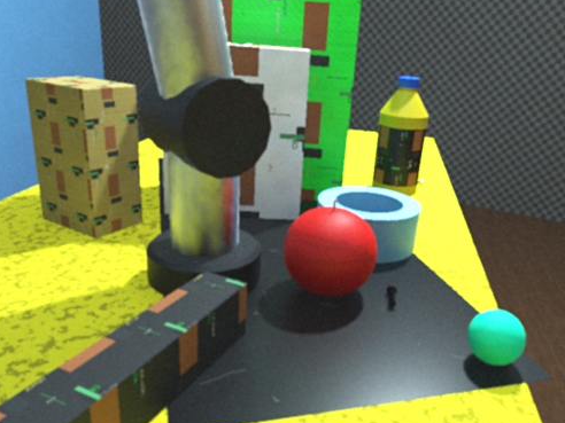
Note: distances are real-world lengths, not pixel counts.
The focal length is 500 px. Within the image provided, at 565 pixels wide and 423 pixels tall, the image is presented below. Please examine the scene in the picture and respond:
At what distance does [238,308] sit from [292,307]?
0.235 ft

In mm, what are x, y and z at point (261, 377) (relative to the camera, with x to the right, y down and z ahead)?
(-14, 112, 338)

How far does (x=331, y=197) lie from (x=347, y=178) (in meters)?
0.267

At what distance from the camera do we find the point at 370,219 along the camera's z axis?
0.502m

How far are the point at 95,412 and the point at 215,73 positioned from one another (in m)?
0.244

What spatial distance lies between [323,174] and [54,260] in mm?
348

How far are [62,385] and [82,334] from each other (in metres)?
0.124

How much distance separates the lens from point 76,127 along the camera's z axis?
1.673 ft

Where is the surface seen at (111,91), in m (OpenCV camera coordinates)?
(-0.170, -0.120, 0.518)

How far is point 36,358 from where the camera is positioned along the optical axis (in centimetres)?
34.9

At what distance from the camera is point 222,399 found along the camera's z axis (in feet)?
1.038

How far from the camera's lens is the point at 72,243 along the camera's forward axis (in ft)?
1.733

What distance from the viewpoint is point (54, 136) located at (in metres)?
0.533

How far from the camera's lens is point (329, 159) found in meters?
0.677

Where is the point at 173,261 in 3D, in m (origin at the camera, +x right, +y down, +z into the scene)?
(-0.089, 0.042, 0.419)

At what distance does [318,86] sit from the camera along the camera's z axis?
0.647m

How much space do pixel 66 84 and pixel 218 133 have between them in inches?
8.63

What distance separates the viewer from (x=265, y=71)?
1.853ft
